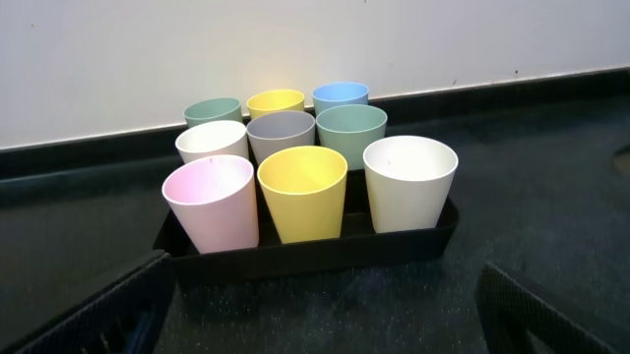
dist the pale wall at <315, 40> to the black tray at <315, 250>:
12 in
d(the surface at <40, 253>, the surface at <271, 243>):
10 in
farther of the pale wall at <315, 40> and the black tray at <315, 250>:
the pale wall
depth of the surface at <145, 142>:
19 in
